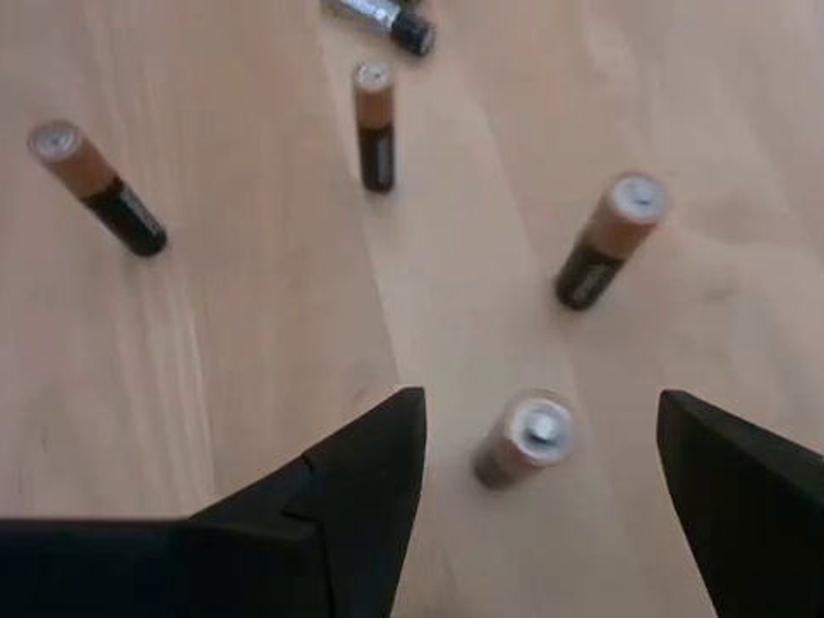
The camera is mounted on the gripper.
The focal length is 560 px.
Question: How long is the copper-topped dark battery at <62, 146>, as best you can tell (cm)? Roughly is fine. Reply in plain English.
Answer: At full length, the copper-topped dark battery at <62, 146> measures close to 4 cm.

